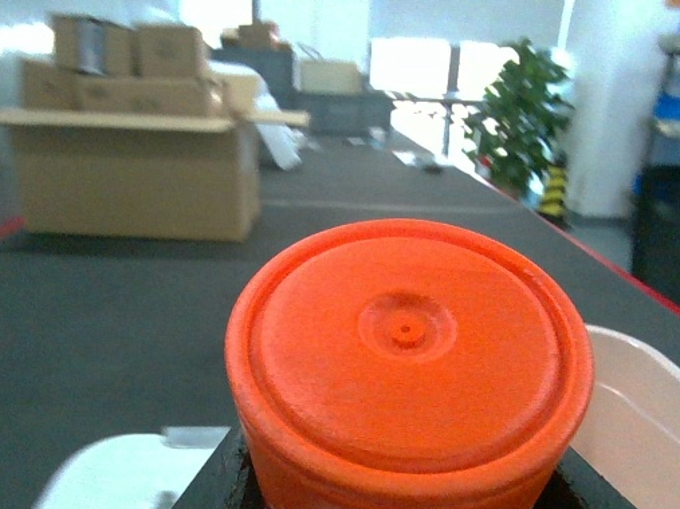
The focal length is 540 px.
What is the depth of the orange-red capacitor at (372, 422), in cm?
6.5
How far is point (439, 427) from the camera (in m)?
0.062
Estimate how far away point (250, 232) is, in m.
1.192
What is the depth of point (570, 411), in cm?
6.5
